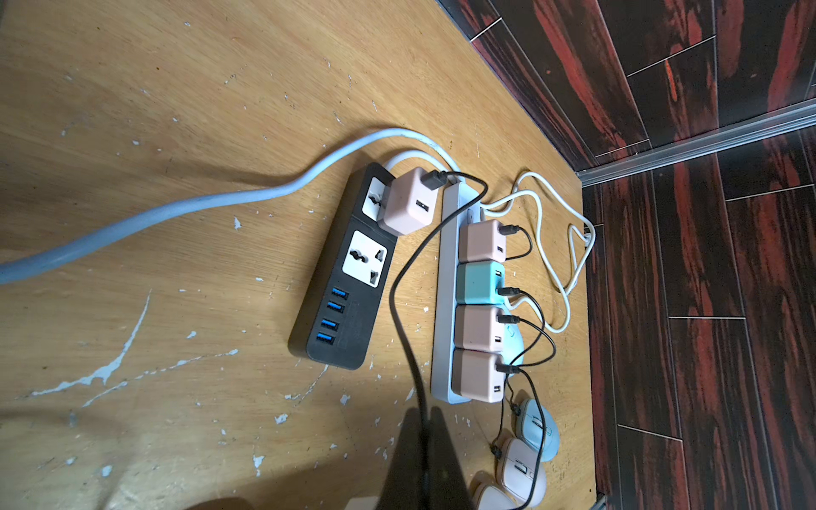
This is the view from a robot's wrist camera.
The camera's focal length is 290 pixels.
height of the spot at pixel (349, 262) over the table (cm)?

3.2

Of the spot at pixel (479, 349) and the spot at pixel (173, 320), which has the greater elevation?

spot at pixel (479, 349)

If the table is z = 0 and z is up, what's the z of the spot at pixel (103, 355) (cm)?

0.0

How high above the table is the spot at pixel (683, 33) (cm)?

22.8

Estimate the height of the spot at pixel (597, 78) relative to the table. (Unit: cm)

11.6

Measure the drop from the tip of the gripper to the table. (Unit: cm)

15.0

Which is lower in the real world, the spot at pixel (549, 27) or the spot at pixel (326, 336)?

spot at pixel (326, 336)

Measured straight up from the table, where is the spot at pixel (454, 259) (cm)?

2.7

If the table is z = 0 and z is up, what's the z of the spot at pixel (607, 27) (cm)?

15.2

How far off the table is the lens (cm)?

22.3

